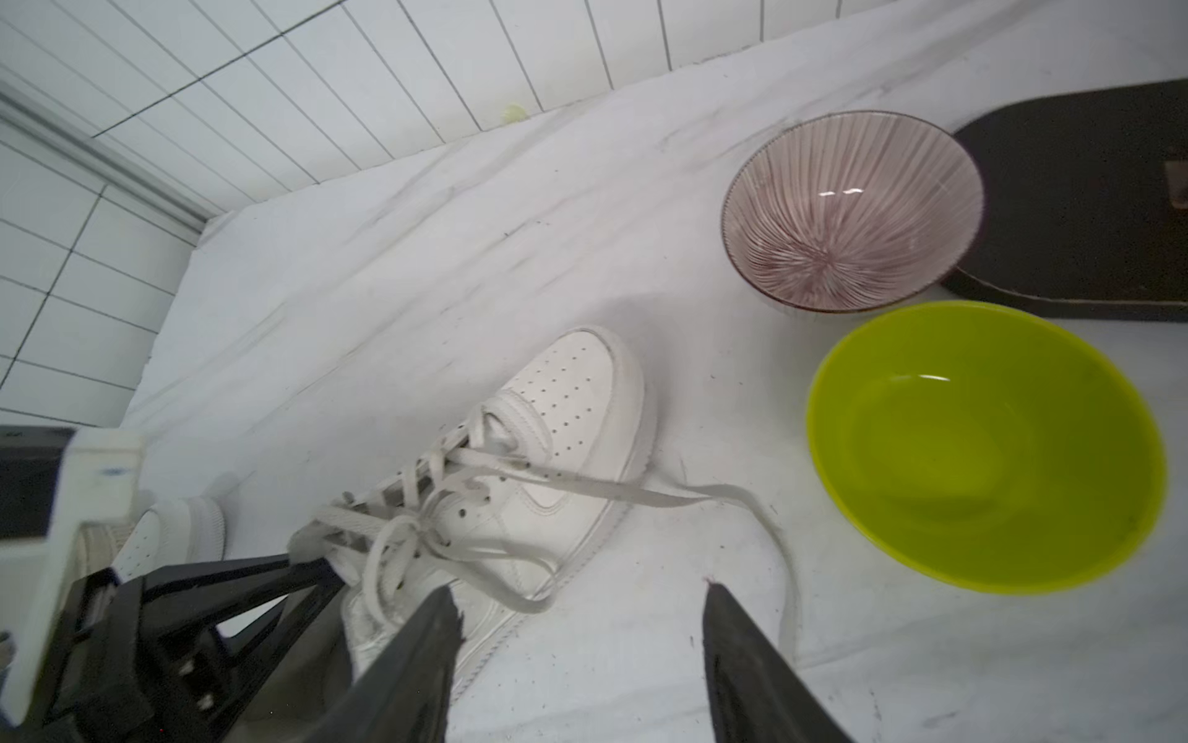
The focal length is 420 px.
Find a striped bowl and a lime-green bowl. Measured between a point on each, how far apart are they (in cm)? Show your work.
Striped bowl: pixel (849, 206), depth ≈ 25.1 cm
Lime-green bowl: pixel (983, 450), depth ≈ 20.0 cm
Gap across the image ≈ 13.2 cm
Depth gap = 25.1 - 20.0 = 5.1 cm
Straight-line distance = √(gap across the image² + depth gap²) = √(13.2² + 5.1²) = 14.2 cm
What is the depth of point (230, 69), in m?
0.433
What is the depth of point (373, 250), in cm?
45.5
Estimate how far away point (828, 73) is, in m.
0.317
